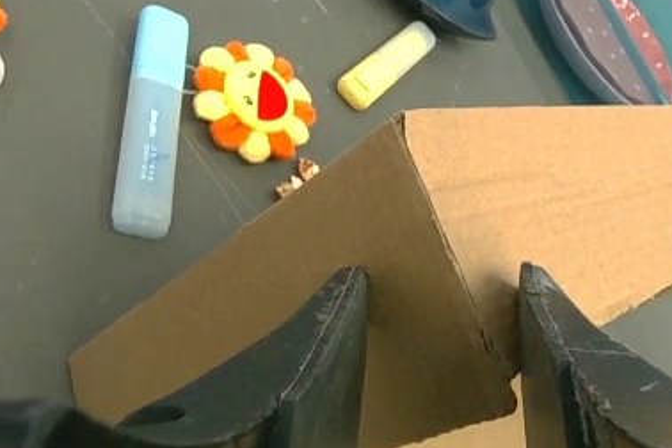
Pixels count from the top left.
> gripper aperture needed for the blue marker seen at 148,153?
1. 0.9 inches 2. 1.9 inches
1
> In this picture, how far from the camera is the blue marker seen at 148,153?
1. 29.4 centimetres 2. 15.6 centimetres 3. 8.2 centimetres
1
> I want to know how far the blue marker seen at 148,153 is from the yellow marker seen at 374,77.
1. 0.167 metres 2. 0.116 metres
1
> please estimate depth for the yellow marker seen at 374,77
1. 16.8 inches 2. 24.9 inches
1
